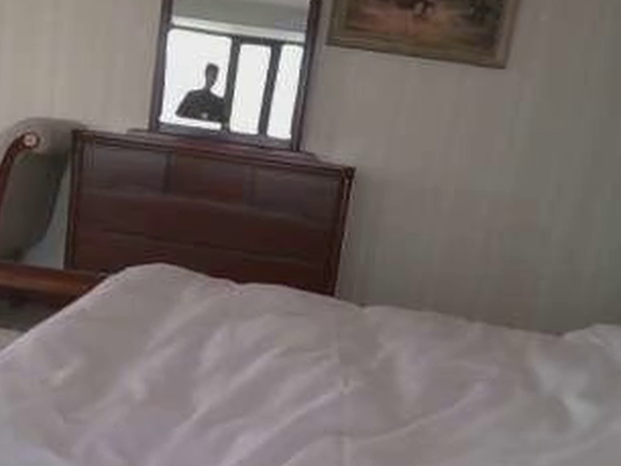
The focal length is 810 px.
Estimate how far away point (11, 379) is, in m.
0.950
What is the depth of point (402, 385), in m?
1.234
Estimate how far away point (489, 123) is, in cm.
354.5
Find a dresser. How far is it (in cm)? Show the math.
Position in the image: (235, 212)
Edges: (71, 197), (344, 223)
Size in the image = √((344 − 71)² + (223 − 197)²) = 274 px
Physical size ≈ 111.5 cm
Depth = focal length × physical size / size in the image = 810 × 111.5 / 274 = 329.6 cm
